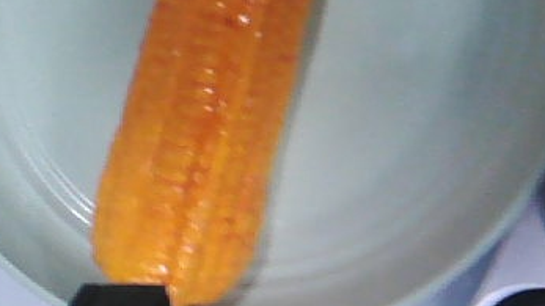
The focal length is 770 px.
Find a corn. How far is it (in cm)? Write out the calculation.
Pixel: (181, 206)
Edge pixels: (145, 36), (294, 81)
Apparent span = √((294 − 145)² + (81 − 36)²) = 156 px
Physical span ≈ 3.9 cm
Distance = focal length × physical span ÷ apparent span = 770 × 3.9 ÷ 156 = 19.2 cm
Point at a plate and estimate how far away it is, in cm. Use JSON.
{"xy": [442, 80], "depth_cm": 21.8}
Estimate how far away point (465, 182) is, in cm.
21.1
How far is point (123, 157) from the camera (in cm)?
19.5
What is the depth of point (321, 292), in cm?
21.7
